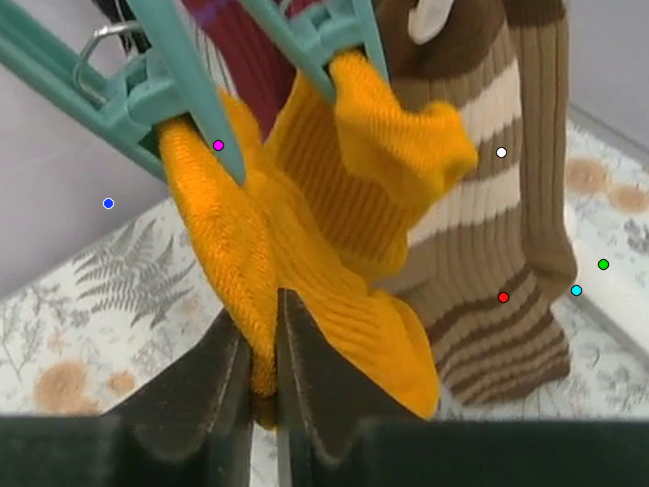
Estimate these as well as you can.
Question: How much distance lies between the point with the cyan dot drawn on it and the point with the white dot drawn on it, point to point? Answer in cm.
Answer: Straight line: 25.2 centimetres.

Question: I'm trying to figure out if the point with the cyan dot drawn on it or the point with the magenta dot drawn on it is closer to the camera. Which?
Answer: The point with the magenta dot drawn on it is nearer the lens.

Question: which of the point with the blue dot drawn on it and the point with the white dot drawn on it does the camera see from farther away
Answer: The farther one is the point with the blue dot drawn on it.

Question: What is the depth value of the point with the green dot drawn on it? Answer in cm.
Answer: It's about 47.7 centimetres away.

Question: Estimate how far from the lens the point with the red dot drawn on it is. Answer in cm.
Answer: Close to 32.9 centimetres.

